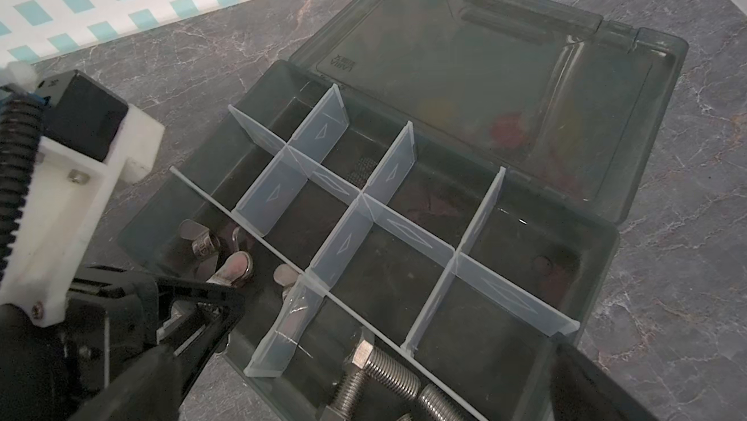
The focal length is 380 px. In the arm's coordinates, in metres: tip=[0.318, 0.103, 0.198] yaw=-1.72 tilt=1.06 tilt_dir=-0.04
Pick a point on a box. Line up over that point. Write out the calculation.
Box: at (589, 301)
Going straight down, the gripper lands at: (416, 405)
Gap right in the image ~ 0.104 m
Gap up in the image ~ 0.044 m
Image right, in the arm's axes = (cos(yaw), sin(yaw)) = (cos(-1.72), sin(-1.72)) = (-0.149, -0.989)
Image up, in the arm's axes = (-sin(yaw), cos(yaw)) = (0.989, -0.149)
Move = gap right * image right + gap up * image up = 0.104 * (-0.149, -0.989) + 0.044 * (0.989, -0.149) = (0.028, -0.109) m
New position = tip + move = (0.318, 0.103) + (0.028, -0.109) = (0.346, -0.006) m
Length of the move = sqrt(0.028**2 + (-0.109)**2) = 0.113 m
Already lined up (within 0.02 m)? 0.113 >= 0.02, so no
